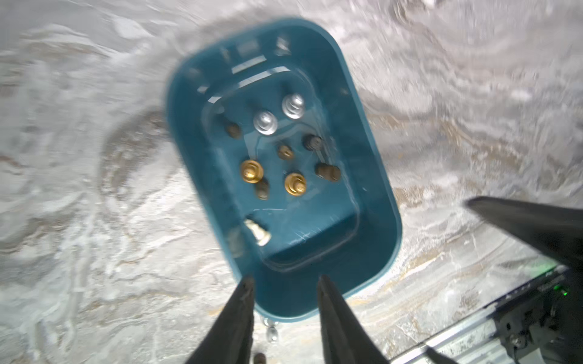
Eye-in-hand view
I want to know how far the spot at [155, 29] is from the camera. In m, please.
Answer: 0.220 meters
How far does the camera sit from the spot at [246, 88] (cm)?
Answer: 23.0 centimeters
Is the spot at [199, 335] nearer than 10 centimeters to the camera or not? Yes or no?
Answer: no
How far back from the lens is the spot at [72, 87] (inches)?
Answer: 8.5 inches
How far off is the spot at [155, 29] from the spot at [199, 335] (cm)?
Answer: 33.2 centimeters
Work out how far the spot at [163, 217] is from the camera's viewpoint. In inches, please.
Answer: 9.1 inches
